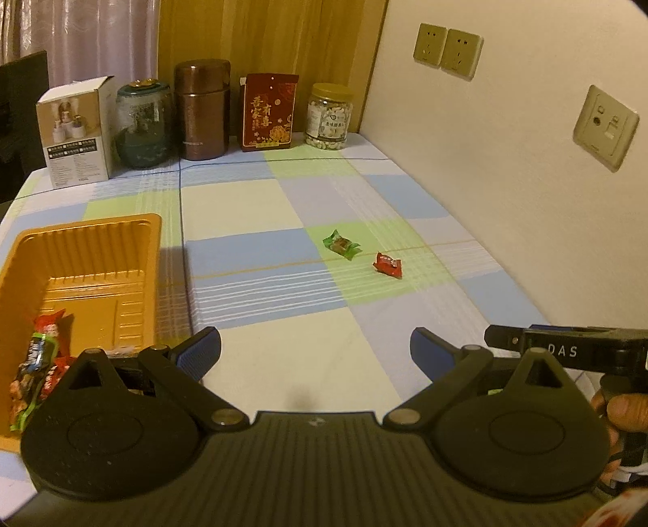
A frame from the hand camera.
Depth to the point at (130, 67), please. Answer in centimeters. Answer: 97.1
I need to know which is nearer the camera, the point at (67, 281) or the brown canister. Answer: point at (67, 281)
Range to the orange tray at (101, 243) in centimeters? Answer: 29.8
Find a red packet and give the pixel. Answer: (268, 111)
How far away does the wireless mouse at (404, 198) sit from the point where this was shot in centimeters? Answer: Not visible.
Which one's nearer, the point at (297, 308) or the point at (134, 65)? Answer: point at (297, 308)
Give the pixel coordinates of a white box. Answer: (75, 131)
